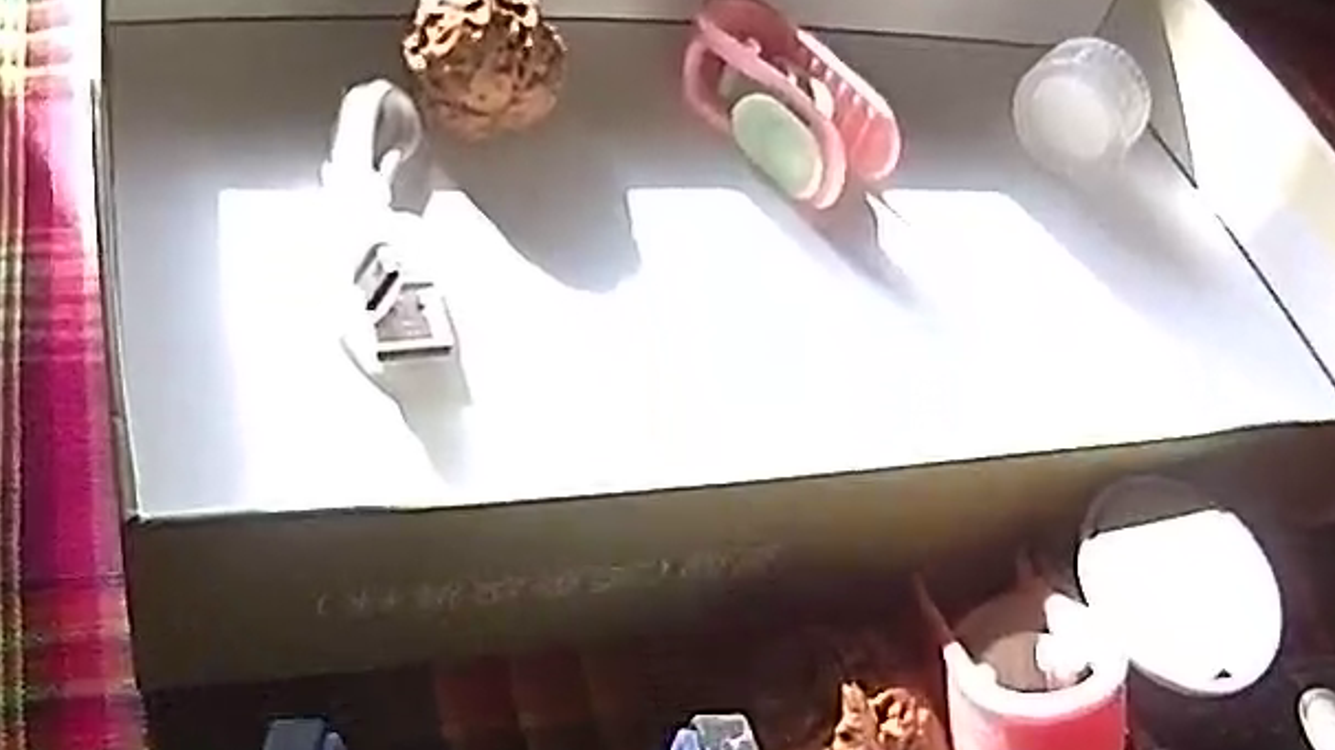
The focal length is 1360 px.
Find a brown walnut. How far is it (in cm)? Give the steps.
Position in the image: (487, 47)
Endpoints: (403, 52), (564, 52)
Span in the image = 564 - 403 = 161 px
Actual span ~ 2.8 cm
Distance = focal length * actual span / span in the image = 1360 * 2.8 / 161 = 23.7 cm
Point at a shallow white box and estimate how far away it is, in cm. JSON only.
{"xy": [1256, 218], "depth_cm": 26.7}
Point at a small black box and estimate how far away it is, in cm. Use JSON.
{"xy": [1311, 735], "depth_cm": 16.4}
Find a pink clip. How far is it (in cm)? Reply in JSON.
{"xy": [806, 93], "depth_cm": 25.5}
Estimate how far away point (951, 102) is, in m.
0.284
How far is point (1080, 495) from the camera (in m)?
0.178
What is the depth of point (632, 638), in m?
0.178
